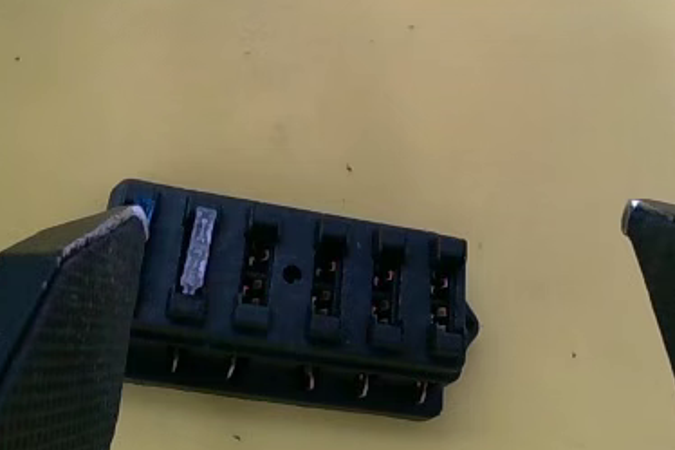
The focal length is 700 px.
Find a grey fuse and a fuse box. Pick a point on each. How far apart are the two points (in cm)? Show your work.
Grey fuse: at (199, 248), depth ≈ 16.5 cm
Fuse box: at (298, 293), depth ≈ 17.0 cm
Difference across the image ≈ 2.6 cm
Depth difference = 17.0 - 16.5 = 0.5 cm
Distance = sqrt(difference across the image^2 + depth difference^2) = sqrt(2.6^2 + 0.5^2) = 2.6 cm
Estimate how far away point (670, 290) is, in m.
0.093
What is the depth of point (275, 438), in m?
0.179
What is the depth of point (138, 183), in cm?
17.4
